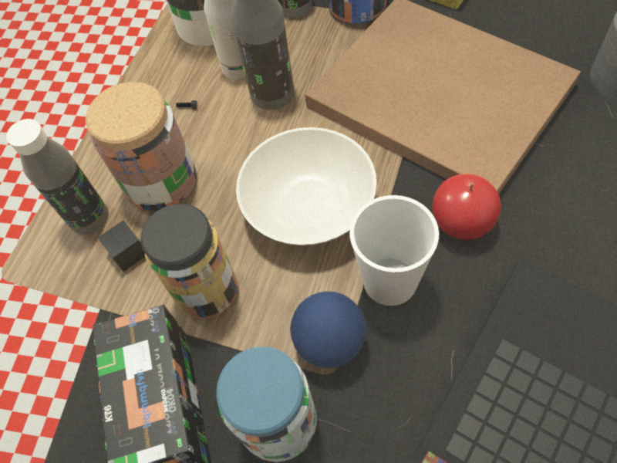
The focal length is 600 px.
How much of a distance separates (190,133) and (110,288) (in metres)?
0.205

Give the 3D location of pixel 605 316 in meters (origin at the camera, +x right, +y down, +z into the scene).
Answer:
(0.266, 0.076, 0.536)

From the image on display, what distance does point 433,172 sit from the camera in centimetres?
64.3

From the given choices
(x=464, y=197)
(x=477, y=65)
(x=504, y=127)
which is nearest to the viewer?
(x=464, y=197)

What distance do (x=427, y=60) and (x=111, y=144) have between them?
370mm

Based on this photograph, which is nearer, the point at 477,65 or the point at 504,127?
the point at 504,127

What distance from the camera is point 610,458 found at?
478mm

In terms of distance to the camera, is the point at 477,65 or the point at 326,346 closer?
the point at 326,346

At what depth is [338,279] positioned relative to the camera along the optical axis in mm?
588

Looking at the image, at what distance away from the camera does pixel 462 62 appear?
688 millimetres

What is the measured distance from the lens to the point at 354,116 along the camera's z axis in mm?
662

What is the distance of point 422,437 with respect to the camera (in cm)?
50.9

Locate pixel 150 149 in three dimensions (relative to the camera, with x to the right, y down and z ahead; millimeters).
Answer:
(-147, -77, 561)

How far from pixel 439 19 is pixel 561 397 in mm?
457

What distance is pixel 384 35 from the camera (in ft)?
2.364

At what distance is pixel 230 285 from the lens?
0.561m

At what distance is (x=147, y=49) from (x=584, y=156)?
54.1cm

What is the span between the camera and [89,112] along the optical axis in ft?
1.852

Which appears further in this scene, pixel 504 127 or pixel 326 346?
pixel 504 127

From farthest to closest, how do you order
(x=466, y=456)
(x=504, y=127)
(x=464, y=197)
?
(x=504, y=127), (x=464, y=197), (x=466, y=456)

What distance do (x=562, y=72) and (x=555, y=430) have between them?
1.287ft

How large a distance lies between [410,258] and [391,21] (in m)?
0.323

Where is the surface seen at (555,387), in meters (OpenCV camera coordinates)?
(0.210, 0.133, 0.509)
